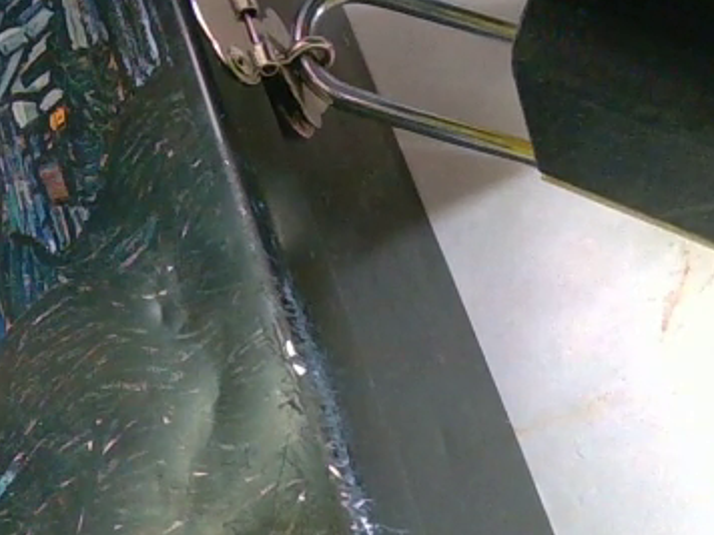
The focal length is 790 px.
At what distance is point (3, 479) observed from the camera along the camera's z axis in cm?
13.8

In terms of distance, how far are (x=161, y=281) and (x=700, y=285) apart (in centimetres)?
10.6

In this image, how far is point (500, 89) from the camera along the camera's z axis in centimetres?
18.8

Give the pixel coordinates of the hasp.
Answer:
(237,29)

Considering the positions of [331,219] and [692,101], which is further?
[331,219]

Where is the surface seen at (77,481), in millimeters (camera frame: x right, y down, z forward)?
(-48, 37, 130)

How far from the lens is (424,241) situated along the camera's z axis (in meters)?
0.179

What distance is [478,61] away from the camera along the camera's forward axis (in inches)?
7.56

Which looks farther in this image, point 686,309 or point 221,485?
point 686,309

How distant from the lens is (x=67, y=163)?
0.140 metres

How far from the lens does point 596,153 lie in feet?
0.334

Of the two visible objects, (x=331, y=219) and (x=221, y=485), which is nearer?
(x=221, y=485)

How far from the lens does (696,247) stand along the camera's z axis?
0.163 metres

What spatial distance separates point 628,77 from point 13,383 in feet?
0.372

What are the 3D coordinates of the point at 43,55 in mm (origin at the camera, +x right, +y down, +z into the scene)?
(-58, -39, 146)

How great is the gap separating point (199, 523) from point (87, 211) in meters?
0.058

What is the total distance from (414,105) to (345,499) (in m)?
0.116

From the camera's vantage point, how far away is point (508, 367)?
0.176m
